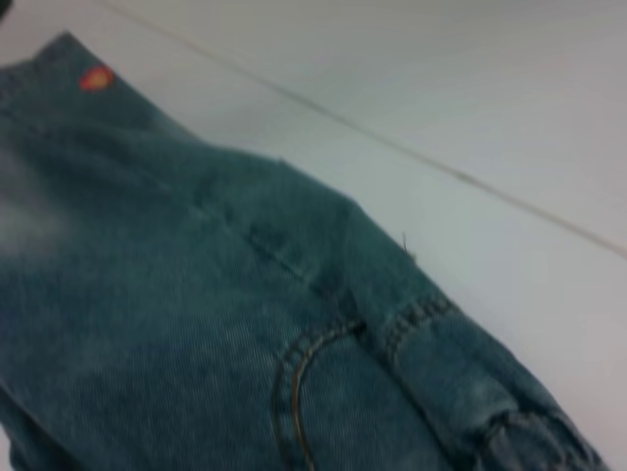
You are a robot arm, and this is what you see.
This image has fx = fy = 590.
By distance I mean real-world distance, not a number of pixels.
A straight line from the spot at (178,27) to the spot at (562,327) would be 17.6 inches long.
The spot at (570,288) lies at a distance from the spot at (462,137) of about 6.3 inches.
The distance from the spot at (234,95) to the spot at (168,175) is 5.8 inches.
